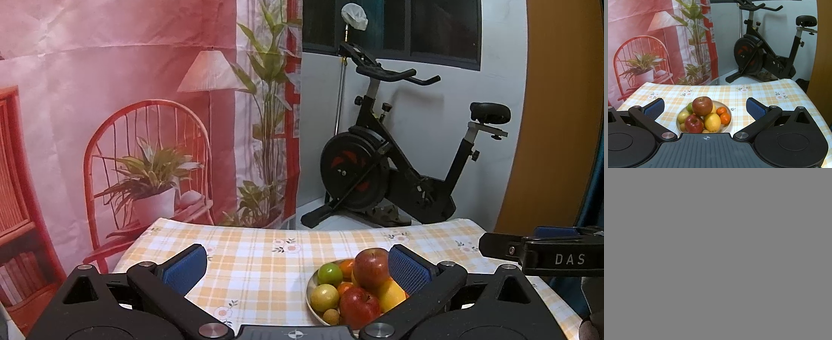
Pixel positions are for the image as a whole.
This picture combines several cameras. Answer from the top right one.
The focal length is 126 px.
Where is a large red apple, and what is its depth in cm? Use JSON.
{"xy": [702, 106], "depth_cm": 36.0}
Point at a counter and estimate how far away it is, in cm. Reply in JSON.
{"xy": [761, 94], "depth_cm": 50.1}
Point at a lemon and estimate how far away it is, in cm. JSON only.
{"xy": [712, 121], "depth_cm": 35.4}
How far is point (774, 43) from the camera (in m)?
1.331
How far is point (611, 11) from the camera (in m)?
0.527
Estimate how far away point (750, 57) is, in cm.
137.5
